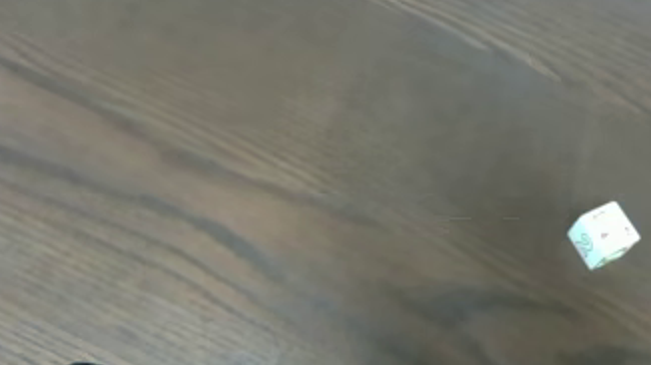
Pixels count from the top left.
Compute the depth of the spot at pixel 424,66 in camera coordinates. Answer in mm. 506 mm
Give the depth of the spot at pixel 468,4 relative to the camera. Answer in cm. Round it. 54 cm
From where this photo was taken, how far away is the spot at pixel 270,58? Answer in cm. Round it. 51 cm
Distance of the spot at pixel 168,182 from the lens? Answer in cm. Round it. 45 cm
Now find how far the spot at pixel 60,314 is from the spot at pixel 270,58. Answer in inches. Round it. 9 in
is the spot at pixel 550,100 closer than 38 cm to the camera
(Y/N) N
